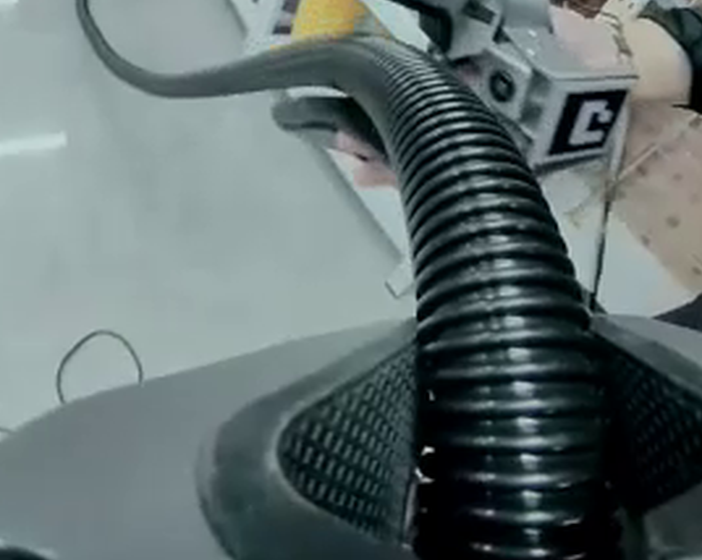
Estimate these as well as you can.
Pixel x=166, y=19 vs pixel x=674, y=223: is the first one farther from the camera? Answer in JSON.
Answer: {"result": true}
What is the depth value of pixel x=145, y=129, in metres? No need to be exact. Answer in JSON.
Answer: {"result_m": 1.15}
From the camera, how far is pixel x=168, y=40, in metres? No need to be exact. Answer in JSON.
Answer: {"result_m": 1.34}
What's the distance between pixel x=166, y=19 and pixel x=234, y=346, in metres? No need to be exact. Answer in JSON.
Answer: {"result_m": 1.27}
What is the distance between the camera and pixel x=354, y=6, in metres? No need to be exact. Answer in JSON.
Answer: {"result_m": 1.06}
